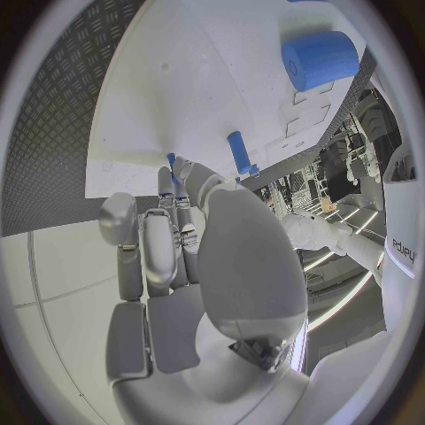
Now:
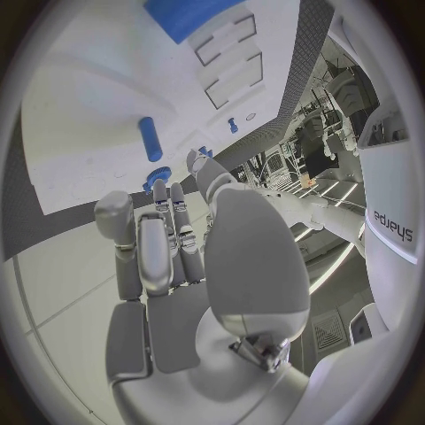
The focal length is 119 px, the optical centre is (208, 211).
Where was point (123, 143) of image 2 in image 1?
[201, 147]
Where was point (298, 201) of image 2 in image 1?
[328, 226]
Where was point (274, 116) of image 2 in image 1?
[314, 143]
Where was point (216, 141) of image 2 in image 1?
[265, 160]
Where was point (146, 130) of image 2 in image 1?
[236, 143]
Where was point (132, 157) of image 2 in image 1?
[199, 161]
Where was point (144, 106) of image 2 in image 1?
[236, 120]
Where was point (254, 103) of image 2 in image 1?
[306, 134]
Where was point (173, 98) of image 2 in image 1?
[258, 120]
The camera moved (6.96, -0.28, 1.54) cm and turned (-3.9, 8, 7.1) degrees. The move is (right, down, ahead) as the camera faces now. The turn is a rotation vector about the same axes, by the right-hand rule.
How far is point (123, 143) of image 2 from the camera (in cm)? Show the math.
Same point in image 1: (201, 147)
Lens distortion: too large to triangulate
Estimated depth ≈ 11.9 cm
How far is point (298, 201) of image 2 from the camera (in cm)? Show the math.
Same point in image 1: (328, 226)
Lens distortion: too large to triangulate
Estimated depth ≈ 39.6 cm
